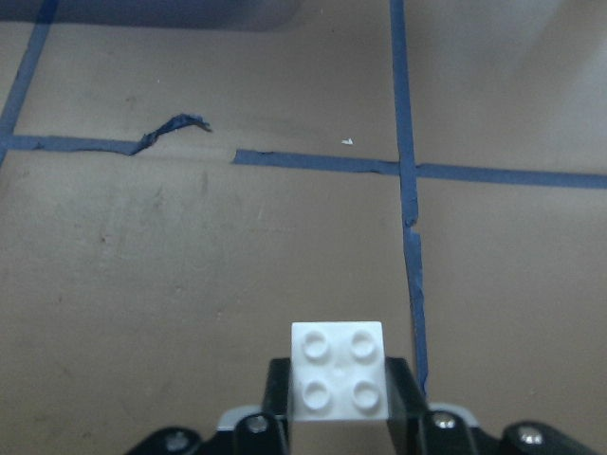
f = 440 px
**Question:** Tell me the distance between the camera and the block. Roughly is fine. Answer in a sentence.
**Answer:** As far as I can tell, the block is 147mm from the camera.

**Question:** the block how wide
Roughly is fine. Answer in a sentence.
**Answer:** For the block, the width is 31mm.

